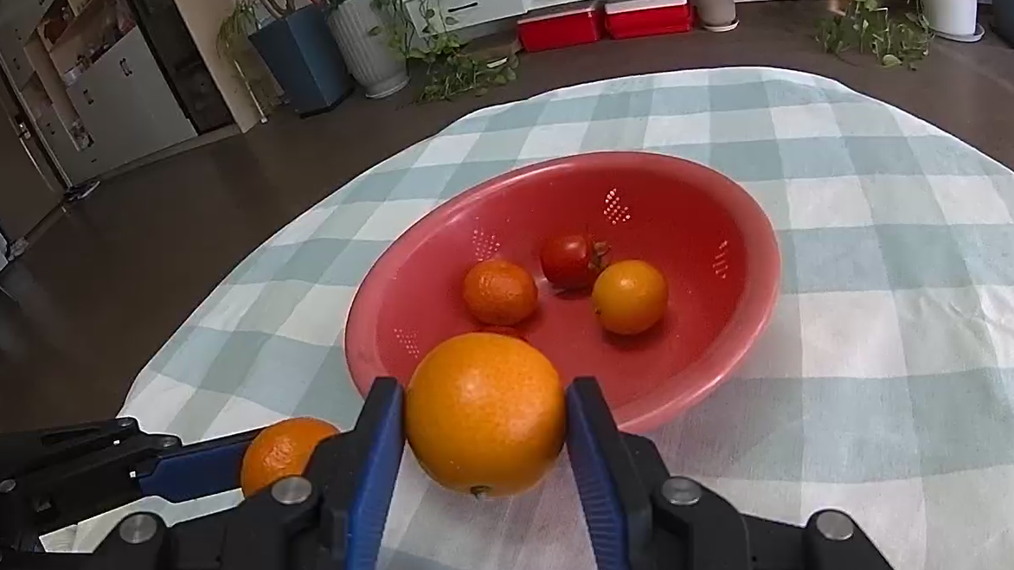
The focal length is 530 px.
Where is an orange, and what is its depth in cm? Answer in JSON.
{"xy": [483, 404], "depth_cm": 10.7}
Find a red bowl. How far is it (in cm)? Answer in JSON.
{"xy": [670, 213], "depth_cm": 26.6}
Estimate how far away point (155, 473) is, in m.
0.137
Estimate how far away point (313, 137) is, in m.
2.325
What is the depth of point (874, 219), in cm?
25.0
